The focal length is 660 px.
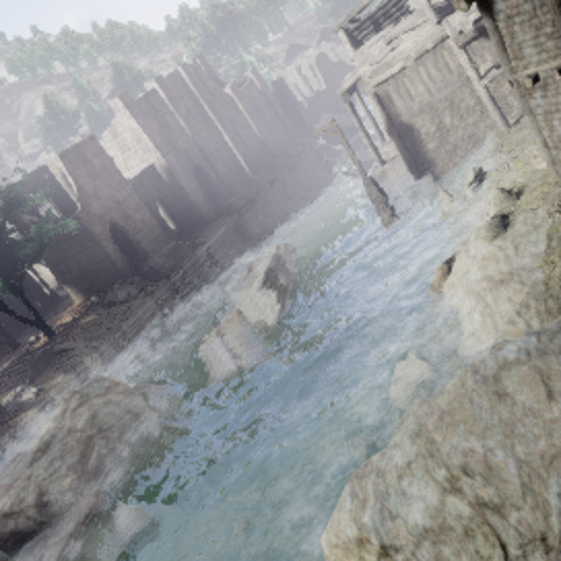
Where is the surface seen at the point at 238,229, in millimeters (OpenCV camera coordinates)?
(-3151, -4184, 52880)

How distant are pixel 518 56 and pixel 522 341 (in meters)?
12.1

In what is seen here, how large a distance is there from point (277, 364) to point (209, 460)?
17.1 feet

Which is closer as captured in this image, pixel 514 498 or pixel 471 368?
pixel 514 498

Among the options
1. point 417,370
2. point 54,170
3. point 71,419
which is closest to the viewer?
point 417,370

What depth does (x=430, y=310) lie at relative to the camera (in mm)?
20453

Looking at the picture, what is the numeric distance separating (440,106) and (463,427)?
27.6 meters

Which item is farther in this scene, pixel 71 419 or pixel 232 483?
pixel 71 419

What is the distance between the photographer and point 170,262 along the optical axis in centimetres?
4945

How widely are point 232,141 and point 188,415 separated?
1624 inches

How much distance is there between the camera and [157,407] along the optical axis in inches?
1033

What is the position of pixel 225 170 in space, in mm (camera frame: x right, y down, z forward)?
(-4828, -10388, 61235)

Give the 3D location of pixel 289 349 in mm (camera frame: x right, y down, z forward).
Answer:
(481, 2656, 26613)

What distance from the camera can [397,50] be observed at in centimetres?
3294

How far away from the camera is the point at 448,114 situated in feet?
109

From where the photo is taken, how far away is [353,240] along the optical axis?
34334 mm

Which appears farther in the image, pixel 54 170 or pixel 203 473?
pixel 54 170

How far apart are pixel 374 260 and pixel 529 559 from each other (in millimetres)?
22648

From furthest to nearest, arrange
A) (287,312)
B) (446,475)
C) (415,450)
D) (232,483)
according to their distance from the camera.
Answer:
(287,312)
(232,483)
(415,450)
(446,475)

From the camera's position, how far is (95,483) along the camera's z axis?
22519 mm

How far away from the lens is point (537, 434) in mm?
7763

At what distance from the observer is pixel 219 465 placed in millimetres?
21964

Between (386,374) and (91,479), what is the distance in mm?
10398
